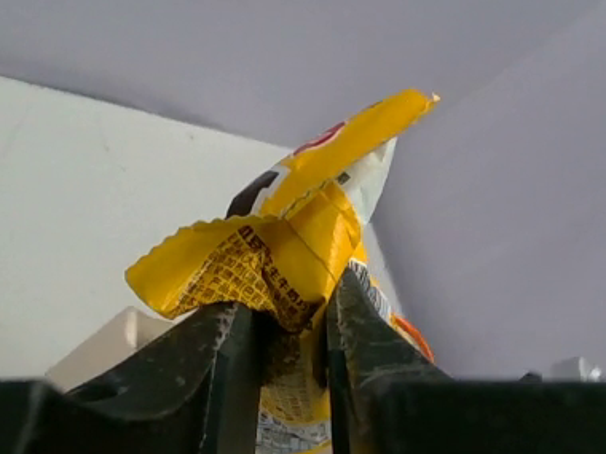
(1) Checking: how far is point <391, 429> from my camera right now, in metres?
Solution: 0.033
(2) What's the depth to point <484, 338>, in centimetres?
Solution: 90.9
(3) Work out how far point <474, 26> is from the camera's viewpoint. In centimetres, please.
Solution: 82.4
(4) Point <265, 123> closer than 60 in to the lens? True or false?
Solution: true
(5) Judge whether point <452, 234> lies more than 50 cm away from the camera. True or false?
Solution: true
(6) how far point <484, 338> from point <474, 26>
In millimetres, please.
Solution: 441
